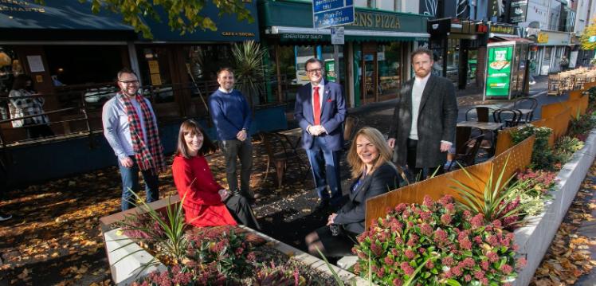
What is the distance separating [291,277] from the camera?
1893mm

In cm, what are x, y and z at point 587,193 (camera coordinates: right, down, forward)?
(384, 68, 448)

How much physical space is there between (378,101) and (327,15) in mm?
10401

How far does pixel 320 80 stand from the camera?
3801 mm

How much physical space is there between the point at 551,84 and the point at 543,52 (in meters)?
22.1

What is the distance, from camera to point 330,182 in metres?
4.02

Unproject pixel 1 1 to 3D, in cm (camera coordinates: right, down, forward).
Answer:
(-515, -247, 589)

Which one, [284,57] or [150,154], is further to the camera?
[284,57]

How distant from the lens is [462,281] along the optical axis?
1.73 metres

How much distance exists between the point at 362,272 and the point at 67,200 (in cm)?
484

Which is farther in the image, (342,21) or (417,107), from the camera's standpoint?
(342,21)

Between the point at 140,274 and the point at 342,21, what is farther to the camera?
the point at 342,21

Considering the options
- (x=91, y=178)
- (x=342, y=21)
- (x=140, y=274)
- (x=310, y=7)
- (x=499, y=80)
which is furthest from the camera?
(x=499, y=80)

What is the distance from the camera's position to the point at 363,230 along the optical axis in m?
2.42

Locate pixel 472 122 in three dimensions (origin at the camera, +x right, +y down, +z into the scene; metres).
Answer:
(3.00, -0.36, 5.80)

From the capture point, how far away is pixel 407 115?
11.3 feet

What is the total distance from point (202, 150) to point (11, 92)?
534cm

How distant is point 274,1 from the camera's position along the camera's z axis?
33.0ft

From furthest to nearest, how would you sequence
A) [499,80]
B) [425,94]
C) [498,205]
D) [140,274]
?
[499,80] → [425,94] → [498,205] → [140,274]

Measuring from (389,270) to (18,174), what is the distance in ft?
21.2

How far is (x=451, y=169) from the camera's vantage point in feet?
16.8

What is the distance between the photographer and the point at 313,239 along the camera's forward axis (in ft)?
8.28

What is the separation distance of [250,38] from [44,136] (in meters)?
5.65
